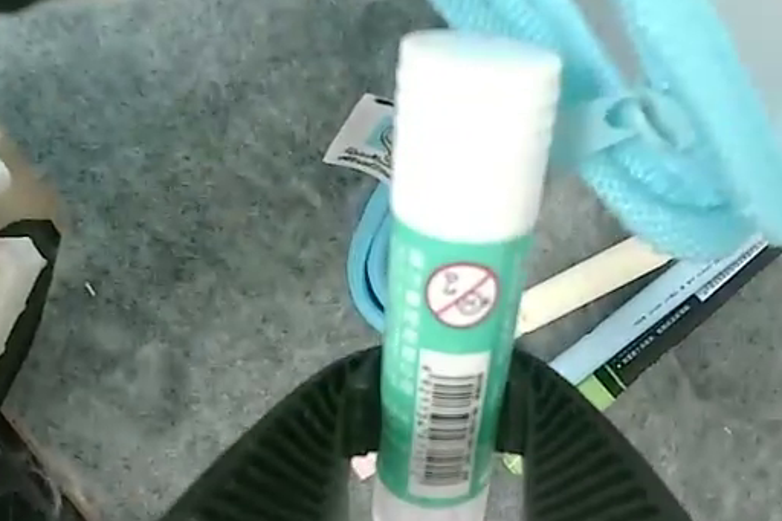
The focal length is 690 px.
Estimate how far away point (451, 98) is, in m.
0.087
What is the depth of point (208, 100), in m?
0.202
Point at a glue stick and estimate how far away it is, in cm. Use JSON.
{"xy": [477, 95], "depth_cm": 8.7}
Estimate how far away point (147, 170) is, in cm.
20.6
